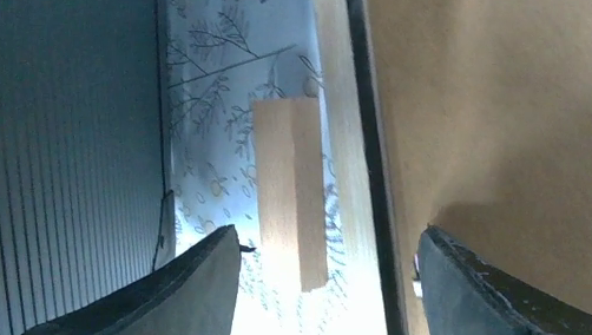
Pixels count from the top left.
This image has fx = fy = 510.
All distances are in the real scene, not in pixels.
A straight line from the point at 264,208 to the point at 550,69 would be 124 mm long.
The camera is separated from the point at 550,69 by 123 mm.
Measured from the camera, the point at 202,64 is 259 mm away.
